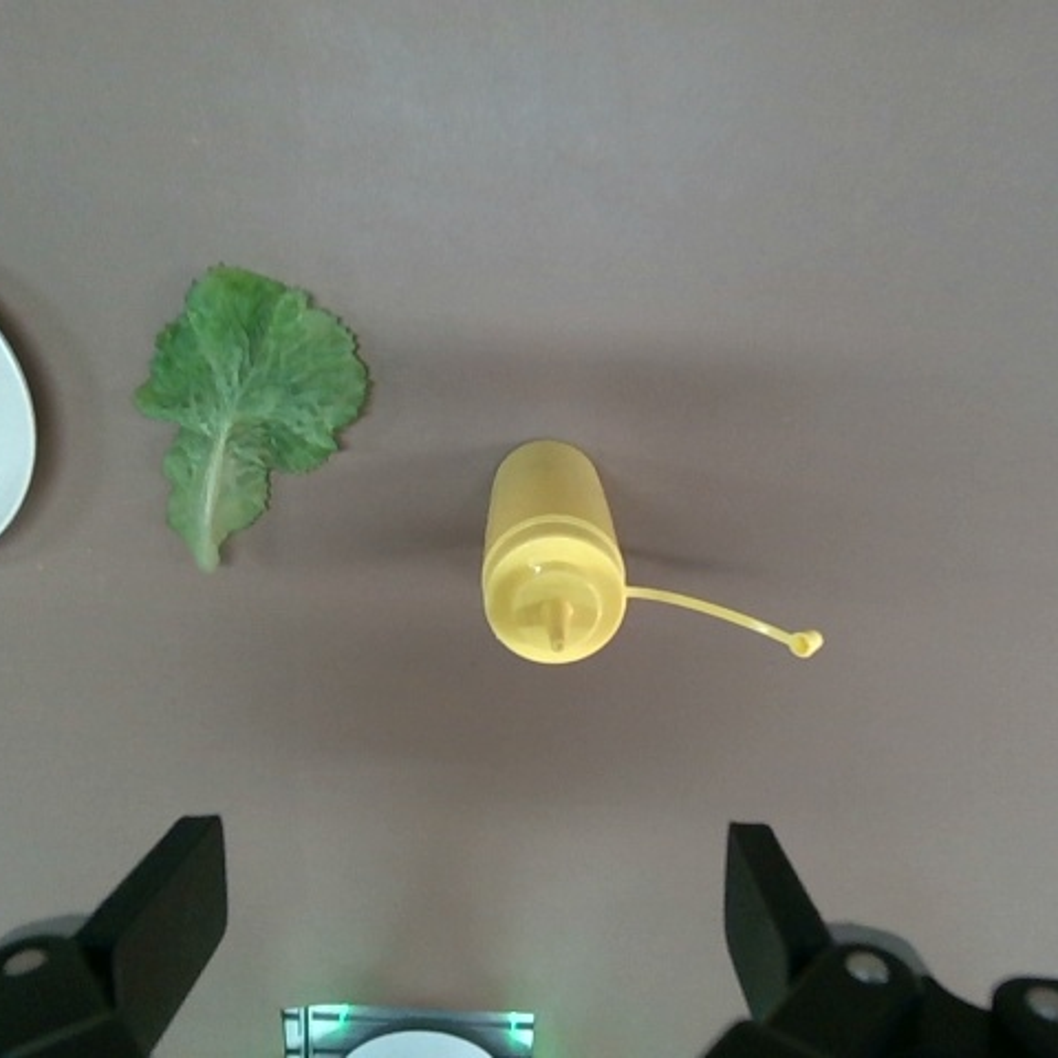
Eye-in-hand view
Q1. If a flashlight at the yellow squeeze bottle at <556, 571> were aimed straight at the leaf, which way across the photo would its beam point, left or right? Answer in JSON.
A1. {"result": "left"}

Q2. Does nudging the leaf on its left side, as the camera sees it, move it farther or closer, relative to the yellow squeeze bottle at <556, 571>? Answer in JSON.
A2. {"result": "closer"}

